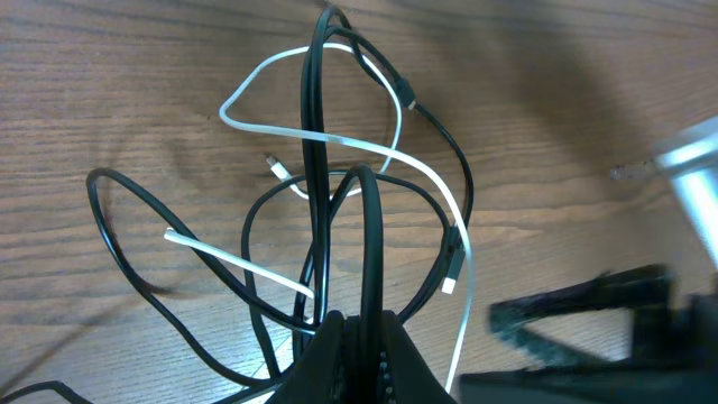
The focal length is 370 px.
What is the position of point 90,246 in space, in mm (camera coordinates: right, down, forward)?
(-181, 29, 241)

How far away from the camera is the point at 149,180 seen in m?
0.253

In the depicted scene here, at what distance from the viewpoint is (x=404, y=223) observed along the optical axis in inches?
12.28

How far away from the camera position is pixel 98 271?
242 millimetres

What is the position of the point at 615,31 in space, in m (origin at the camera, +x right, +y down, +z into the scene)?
(0.279, -0.187, 0.395)

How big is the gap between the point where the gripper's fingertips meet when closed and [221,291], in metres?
0.201

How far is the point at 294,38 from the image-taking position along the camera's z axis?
286mm

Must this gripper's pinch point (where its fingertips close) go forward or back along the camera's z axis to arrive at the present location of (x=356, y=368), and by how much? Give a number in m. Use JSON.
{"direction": "back", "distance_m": 0.017}

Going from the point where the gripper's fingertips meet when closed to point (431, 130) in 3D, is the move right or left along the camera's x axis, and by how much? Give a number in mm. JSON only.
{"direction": "right", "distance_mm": 63}

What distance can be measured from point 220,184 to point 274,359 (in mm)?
137

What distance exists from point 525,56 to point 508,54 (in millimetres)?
21

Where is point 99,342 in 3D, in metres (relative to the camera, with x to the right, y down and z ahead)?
(-0.175, 0.094, 0.241)

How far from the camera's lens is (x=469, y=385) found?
0.131 m

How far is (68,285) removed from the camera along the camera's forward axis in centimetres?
23.6

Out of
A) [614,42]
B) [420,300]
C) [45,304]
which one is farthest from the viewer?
[614,42]

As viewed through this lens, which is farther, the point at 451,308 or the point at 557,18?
the point at 557,18

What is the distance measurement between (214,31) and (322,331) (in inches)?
10.38

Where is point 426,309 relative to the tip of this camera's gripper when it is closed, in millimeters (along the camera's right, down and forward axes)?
(58, 59, 222)

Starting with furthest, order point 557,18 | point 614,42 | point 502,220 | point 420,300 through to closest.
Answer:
point 614,42 > point 557,18 > point 502,220 > point 420,300

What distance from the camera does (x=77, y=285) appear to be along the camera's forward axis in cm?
23.8

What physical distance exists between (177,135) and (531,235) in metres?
0.321

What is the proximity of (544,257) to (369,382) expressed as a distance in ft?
1.090

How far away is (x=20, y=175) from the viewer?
23.0 cm

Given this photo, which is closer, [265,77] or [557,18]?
[265,77]

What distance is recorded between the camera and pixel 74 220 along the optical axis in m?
0.238

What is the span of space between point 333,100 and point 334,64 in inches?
1.17

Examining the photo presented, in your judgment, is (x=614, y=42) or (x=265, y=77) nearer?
(x=265, y=77)
